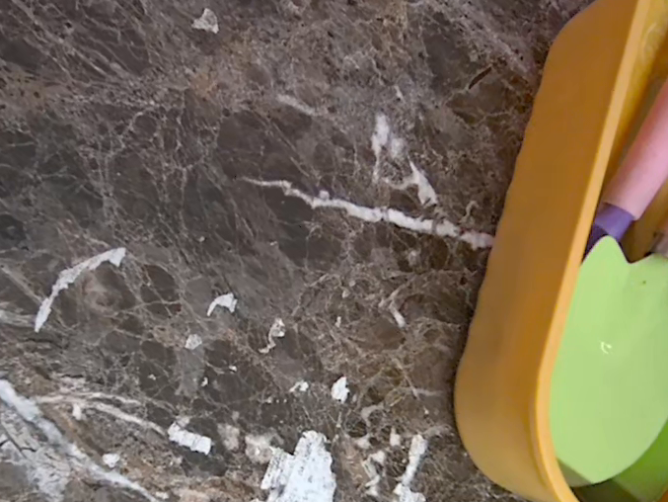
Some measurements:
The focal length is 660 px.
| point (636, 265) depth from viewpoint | 12.0 in |
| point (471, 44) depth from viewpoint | 13.2 in |
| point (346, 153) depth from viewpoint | 11.6 in |
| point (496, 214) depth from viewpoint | 13.0 in |
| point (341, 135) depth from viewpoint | 11.6 in |
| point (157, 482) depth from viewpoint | 9.2 in |
